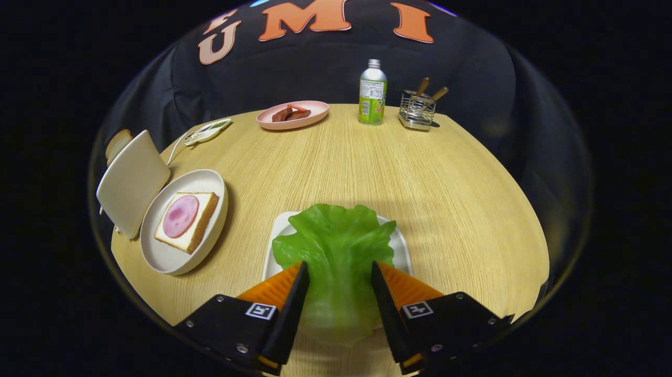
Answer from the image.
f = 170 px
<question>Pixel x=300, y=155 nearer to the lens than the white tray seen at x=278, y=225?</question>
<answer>no</answer>
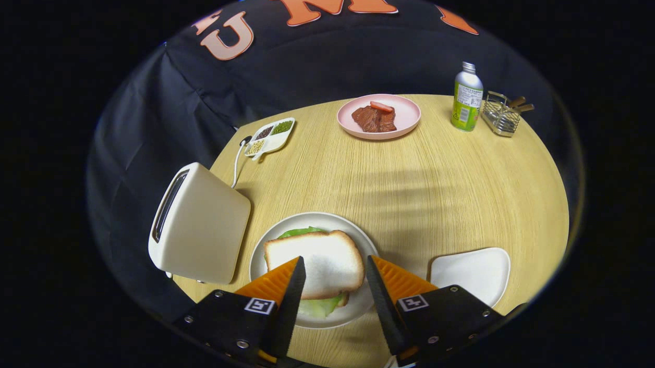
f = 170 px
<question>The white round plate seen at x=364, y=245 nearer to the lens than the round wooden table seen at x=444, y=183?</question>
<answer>yes</answer>
